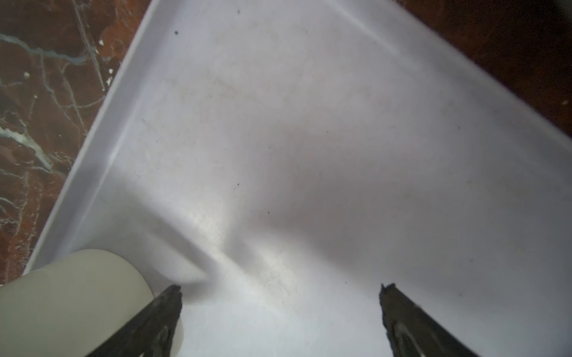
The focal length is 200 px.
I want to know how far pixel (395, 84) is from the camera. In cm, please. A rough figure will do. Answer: 10 centimetres
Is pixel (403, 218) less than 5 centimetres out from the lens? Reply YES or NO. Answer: NO
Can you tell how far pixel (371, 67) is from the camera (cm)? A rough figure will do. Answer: 10 centimetres
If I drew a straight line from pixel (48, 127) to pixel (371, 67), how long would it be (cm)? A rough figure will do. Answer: 20 centimetres
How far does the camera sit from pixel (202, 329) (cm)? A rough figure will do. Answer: 13 centimetres
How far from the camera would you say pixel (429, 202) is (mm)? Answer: 103 millimetres
